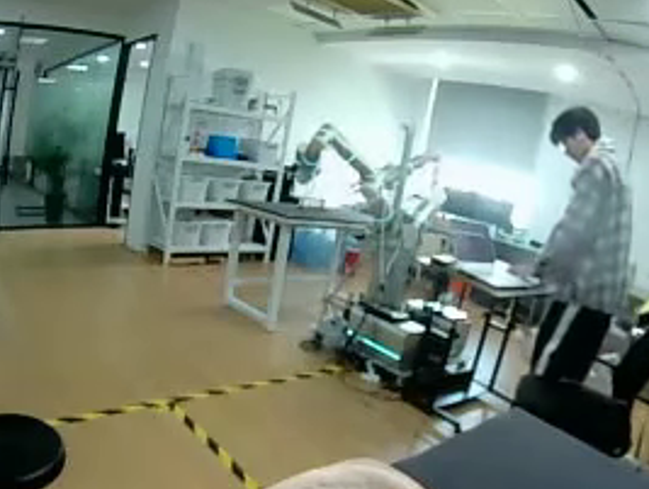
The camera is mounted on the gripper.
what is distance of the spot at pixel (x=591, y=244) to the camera Roughly 188.0 cm from the viewpoint.
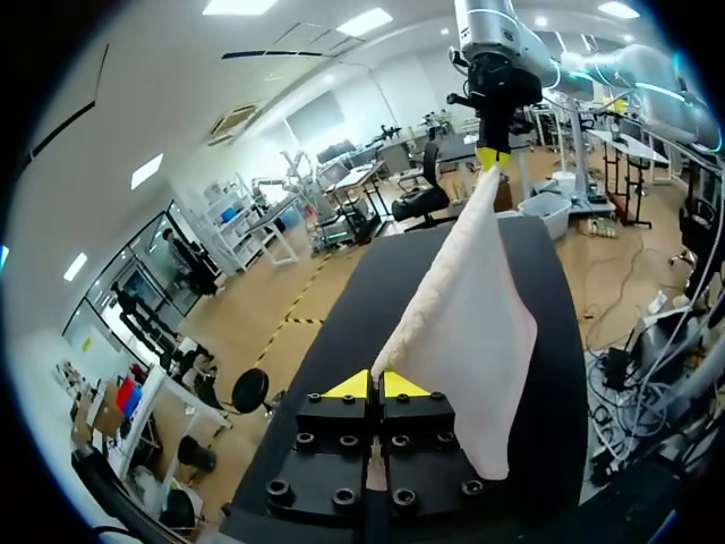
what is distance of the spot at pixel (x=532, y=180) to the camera Roughly 225.2 cm from the viewpoint.
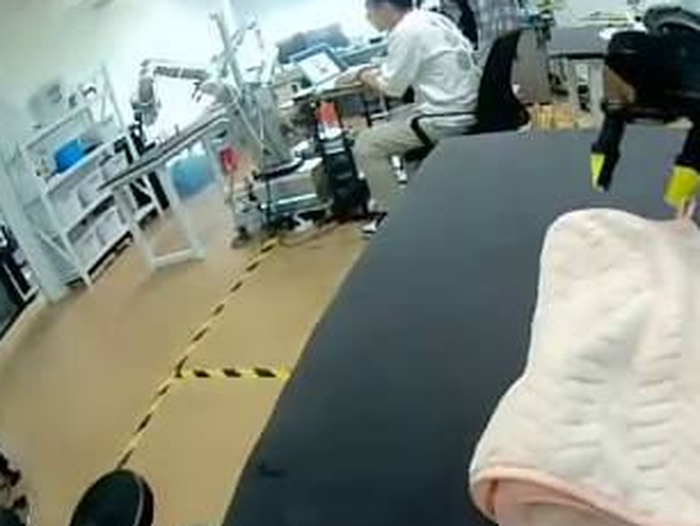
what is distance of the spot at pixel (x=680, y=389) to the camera Roughly 23.9 cm from the viewpoint.
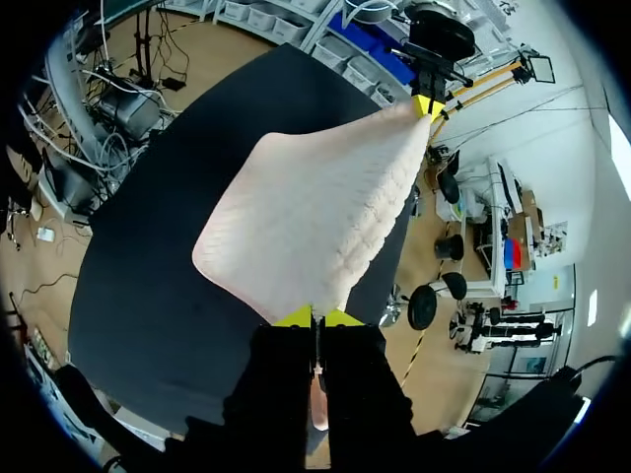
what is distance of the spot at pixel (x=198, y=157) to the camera Roughly 35.6 cm from the viewpoint.
